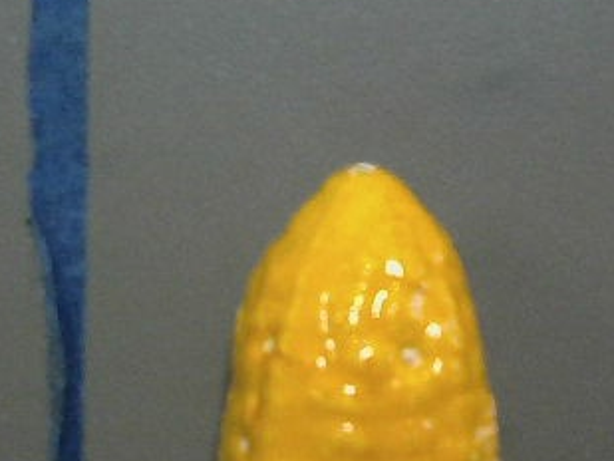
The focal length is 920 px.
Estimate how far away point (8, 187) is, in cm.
14.9
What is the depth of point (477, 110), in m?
0.15
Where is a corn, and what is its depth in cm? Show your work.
Position in the image: (358, 438)
Opposite edges: (231, 384), (487, 384)
Span in pixels = 487 - 231 = 256 px
Real span ~ 3.4 cm
Depth = focal length * real span / span in pixels = 920 * 3.4 / 256 = 12.2 cm
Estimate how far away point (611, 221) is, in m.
0.15
